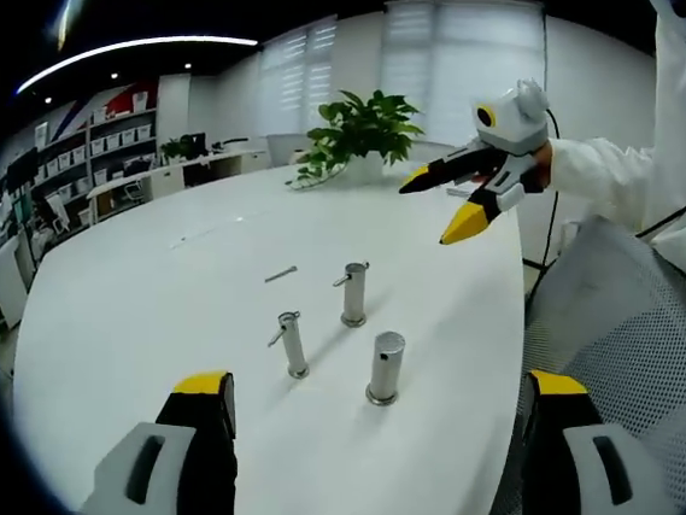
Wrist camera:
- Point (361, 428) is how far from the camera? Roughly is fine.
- About 16 cm.
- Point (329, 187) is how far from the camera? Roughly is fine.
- About 86 cm.
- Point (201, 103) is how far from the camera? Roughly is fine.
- About 431 cm.
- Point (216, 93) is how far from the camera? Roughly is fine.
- About 447 cm.
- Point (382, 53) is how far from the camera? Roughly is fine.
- About 218 cm.
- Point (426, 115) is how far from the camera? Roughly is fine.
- About 219 cm.
